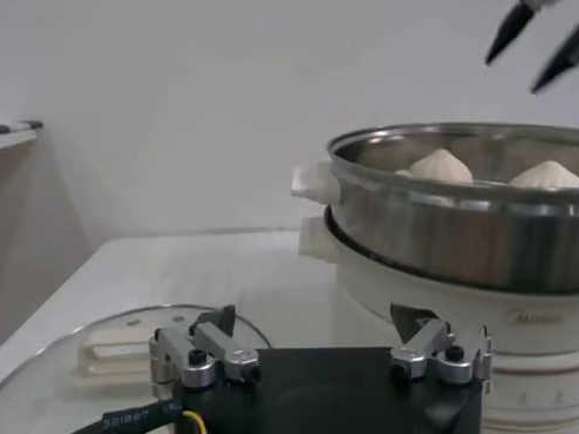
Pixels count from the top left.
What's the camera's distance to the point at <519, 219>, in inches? Around 10 in.
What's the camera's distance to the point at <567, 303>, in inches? Around 10 in.
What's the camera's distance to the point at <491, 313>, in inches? Around 11 in.
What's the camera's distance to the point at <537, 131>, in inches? Around 18 in.
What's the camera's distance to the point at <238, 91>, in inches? Around 27 in.
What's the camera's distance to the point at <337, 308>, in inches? Around 16 in.
